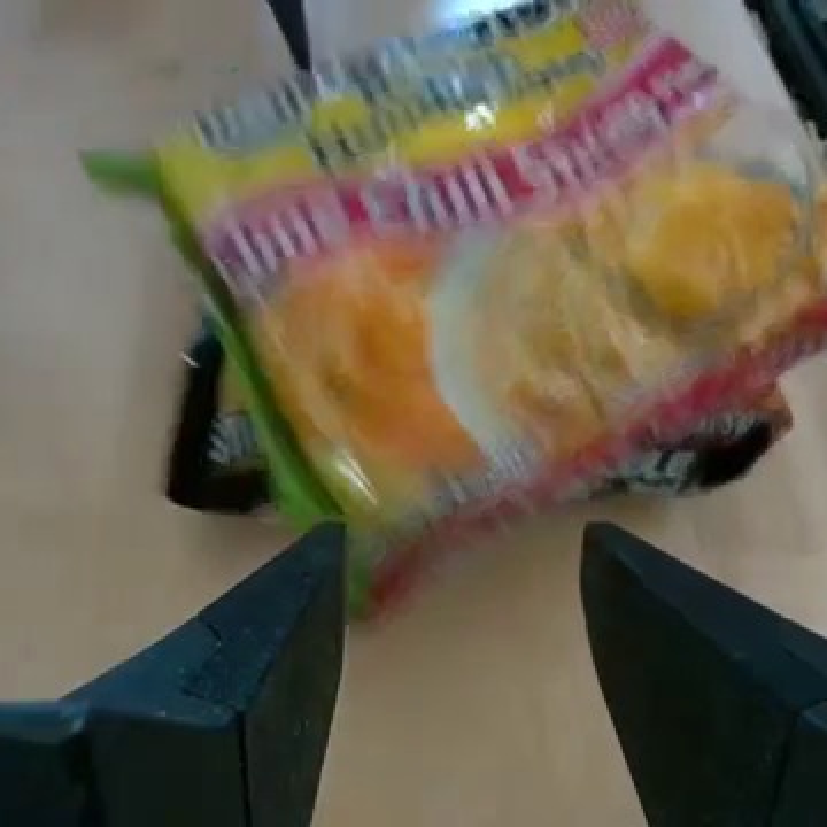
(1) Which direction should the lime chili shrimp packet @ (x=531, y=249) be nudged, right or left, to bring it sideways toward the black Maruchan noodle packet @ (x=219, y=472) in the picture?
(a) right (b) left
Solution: b
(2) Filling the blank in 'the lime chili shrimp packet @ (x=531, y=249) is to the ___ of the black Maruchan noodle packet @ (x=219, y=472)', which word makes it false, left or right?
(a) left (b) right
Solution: a
